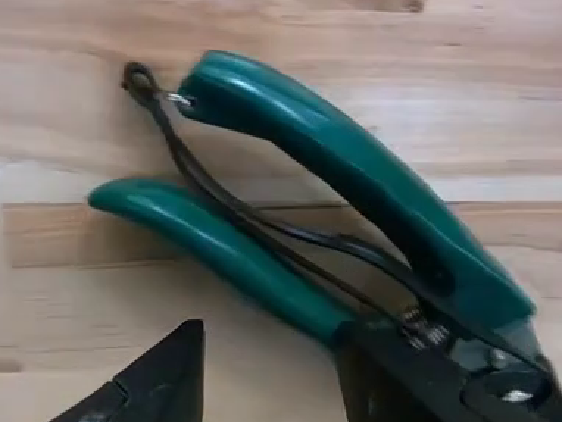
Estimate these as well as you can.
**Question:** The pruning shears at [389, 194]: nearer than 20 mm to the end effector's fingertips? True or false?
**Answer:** False

